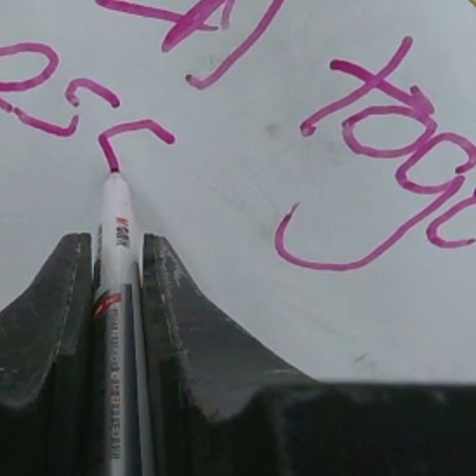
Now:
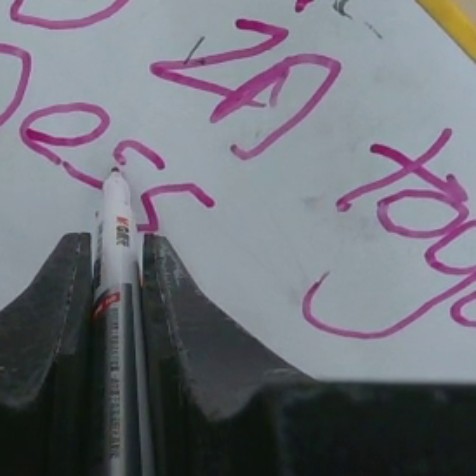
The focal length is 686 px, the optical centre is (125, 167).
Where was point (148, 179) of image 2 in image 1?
[104, 119]
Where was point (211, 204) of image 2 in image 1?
[171, 140]
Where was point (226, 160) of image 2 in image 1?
[182, 91]
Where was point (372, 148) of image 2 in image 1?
[332, 65]
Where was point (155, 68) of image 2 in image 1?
out of view
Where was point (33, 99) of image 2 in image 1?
out of view
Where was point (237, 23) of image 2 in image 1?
out of view
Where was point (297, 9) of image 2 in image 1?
out of view
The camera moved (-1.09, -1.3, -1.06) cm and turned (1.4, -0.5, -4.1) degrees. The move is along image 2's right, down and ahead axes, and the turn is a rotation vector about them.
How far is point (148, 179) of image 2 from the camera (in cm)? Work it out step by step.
In image 1: (104, 119)
Lens distortion: small
Without the rotation = (104, 119) rotated by (-1.4, 0.5, 4.1) degrees = (113, 135)
Parallax in y = 135 - 179 = -44 px
Pixels from centre = 135 - 167 = -32 px
Depth = (focal length · move down - pixels from centre · move ahead) / parallax = (686 · (-1.3) - (-32) · (-1.06)) / (-44) = (-891.8 - 33.92) / (-44) = -925.72 / (-44) = 21.0 cm
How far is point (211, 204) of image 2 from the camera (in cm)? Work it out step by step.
In image 1: (171, 140)
Lens distortion: small
Without the rotation = (171, 140) rotated by (-1.4, 0.5, 4.1) degrees = (178, 160)
Parallax in y = 160 - 204 = -44 px
Pixels from centre = 160 - 167 = -7 px
Depth = (focal length · move down - pixels from centre · move ahead) / parallax = (686 · (-1.3) - (-7) · (-1.06)) / (-44) = (-891.8 - 7.42) / (-44) = -899.22 / (-44) = 20.4 cm
